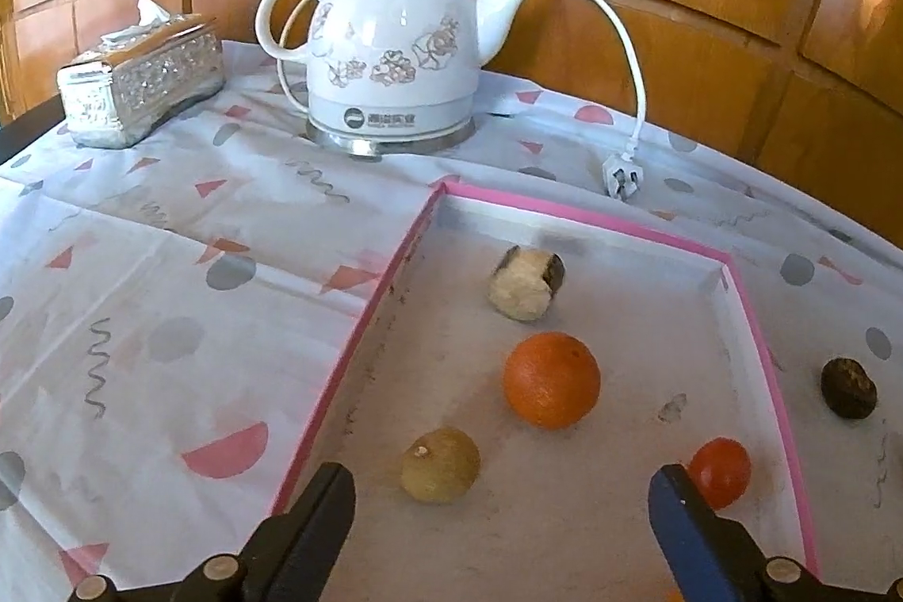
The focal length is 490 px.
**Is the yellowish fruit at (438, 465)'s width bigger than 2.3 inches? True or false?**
false

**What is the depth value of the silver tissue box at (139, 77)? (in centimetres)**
approx. 31.9 centimetres

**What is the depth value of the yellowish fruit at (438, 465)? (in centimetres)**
approx. 15.7 centimetres

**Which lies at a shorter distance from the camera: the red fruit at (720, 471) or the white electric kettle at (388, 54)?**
the red fruit

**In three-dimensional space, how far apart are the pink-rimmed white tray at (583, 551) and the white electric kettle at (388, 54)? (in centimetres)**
approx. 33.4 centimetres

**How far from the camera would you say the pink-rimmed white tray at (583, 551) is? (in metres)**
approx. 0.164 metres

